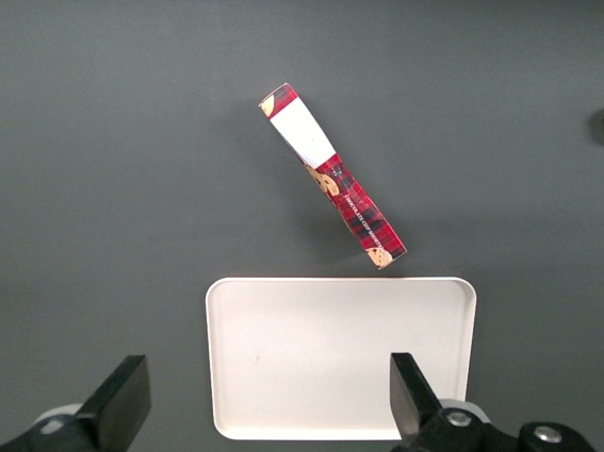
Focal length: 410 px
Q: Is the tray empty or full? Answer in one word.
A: Empty
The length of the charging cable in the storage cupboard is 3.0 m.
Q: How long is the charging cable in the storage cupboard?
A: 3.0 m
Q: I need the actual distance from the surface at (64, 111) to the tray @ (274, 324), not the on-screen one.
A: 15.0 in
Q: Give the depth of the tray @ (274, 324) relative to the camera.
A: 22.4 in
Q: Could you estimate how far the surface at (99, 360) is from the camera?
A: 23.0 in
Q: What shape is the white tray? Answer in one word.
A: Rectangular
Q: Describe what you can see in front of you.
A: A white rectangular tray and a long red plaid box with cookie pictures lie on a dark grey surface, with black gripper fingers at the bottom edge.
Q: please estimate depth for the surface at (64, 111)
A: 19.7 in
